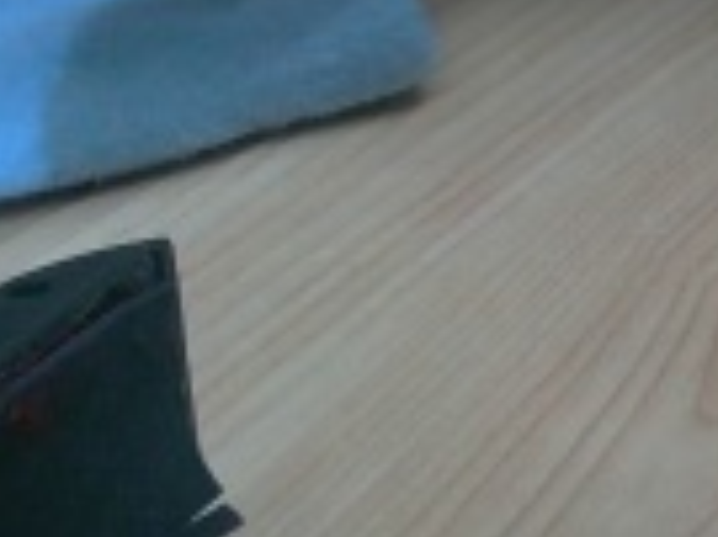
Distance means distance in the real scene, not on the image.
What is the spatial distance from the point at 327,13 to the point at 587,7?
0.186 feet

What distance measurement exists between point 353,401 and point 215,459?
1.9 centimetres

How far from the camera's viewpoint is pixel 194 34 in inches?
8.45

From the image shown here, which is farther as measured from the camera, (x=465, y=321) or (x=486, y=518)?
(x=465, y=321)

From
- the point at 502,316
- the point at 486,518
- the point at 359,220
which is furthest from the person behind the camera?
the point at 359,220

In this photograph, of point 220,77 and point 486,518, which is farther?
point 220,77

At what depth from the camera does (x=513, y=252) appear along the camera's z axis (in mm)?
182

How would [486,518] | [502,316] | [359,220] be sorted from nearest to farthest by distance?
[486,518], [502,316], [359,220]

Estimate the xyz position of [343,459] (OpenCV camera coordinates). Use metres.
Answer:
(-0.001, 0.025, 0.158)

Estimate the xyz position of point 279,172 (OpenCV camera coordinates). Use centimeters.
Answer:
(-1.2, -1.6, 20.5)

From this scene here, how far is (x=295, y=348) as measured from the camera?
0.174 meters

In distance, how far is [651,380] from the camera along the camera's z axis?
0.523ft

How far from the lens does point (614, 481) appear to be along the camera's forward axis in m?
0.148

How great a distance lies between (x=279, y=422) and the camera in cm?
16.4

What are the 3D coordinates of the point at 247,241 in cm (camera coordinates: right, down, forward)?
(-1.7, -0.4, 19.3)

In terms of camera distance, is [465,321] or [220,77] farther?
[220,77]

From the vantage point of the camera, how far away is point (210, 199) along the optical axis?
202 millimetres

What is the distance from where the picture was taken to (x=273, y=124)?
0.210 meters

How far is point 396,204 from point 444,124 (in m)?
0.023

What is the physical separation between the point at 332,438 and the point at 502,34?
0.335ft

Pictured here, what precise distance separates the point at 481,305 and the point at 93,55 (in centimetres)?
8.7

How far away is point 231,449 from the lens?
0.533ft
